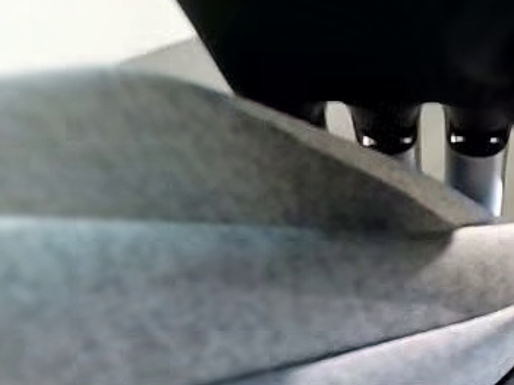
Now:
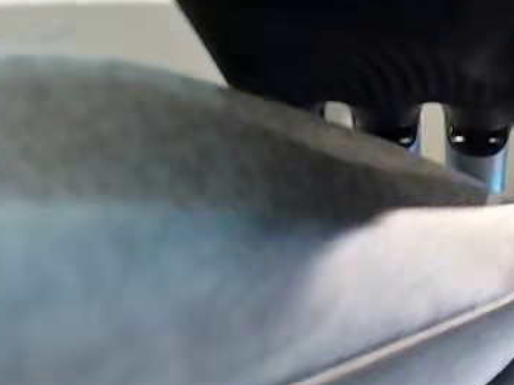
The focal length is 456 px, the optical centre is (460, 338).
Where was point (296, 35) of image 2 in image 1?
on the gripper
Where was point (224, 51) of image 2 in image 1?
on the gripper
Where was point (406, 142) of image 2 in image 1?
on the gripper
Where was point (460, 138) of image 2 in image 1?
on the gripper
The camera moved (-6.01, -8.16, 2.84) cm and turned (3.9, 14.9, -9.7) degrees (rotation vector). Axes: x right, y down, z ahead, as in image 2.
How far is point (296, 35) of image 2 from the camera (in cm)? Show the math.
In image 1: it moves with the camera, so can't triangulate
Estimated depth ≈ 6.3 cm
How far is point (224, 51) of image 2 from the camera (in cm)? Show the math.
In image 1: it moves with the camera, so can't triangulate
Estimated depth ≈ 6.9 cm
